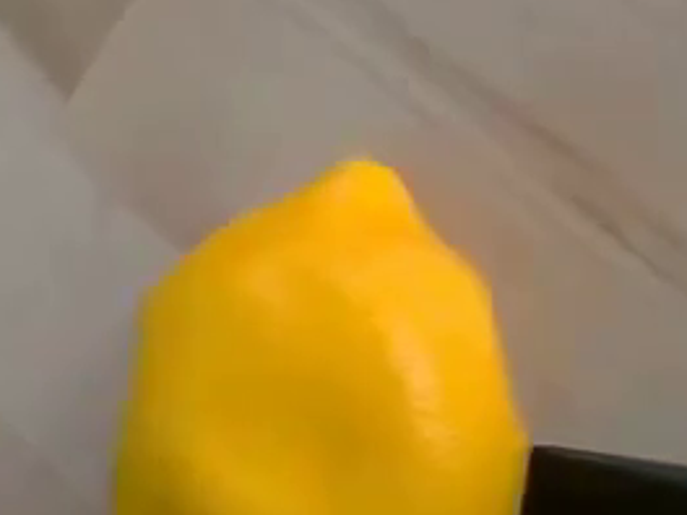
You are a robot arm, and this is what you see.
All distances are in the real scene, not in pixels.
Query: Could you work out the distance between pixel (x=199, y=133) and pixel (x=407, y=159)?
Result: Around 30 mm, point to point.
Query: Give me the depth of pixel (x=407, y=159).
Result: Maybe 119 mm.
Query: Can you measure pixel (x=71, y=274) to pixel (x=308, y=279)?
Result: Roughly 53 mm.
